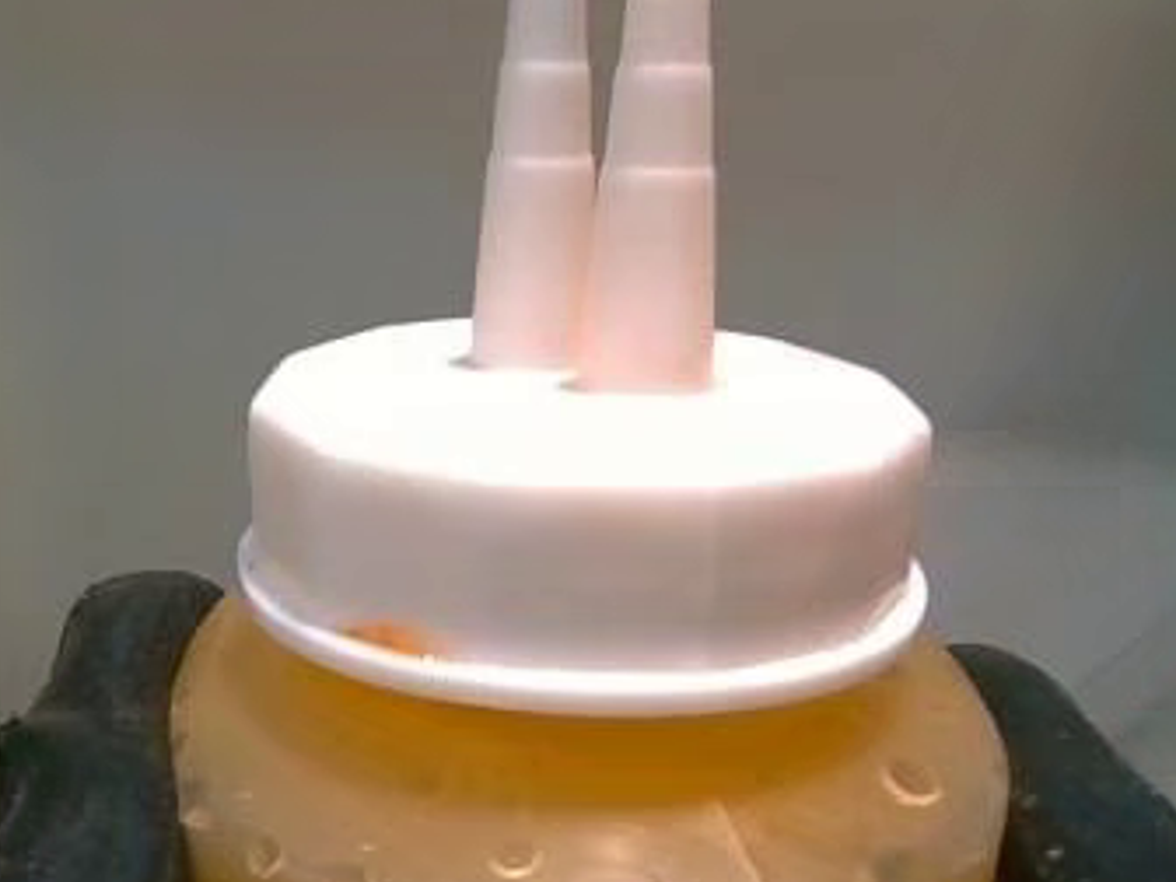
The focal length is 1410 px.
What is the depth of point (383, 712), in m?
0.066
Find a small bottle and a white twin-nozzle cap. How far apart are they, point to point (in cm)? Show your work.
Small bottle: at (600, 796), depth ≈ 6.3 cm
White twin-nozzle cap: at (575, 498), depth ≈ 5.9 cm
Difference across the image ≈ 1.3 cm
Depth difference = 6.3 - 5.9 = 0.4 cm
Total distance = √(difference across the image² + depth difference²) = √(1.3² + 0.4²) = 1.4 cm
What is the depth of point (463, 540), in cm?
6.0
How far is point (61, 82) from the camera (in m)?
0.233
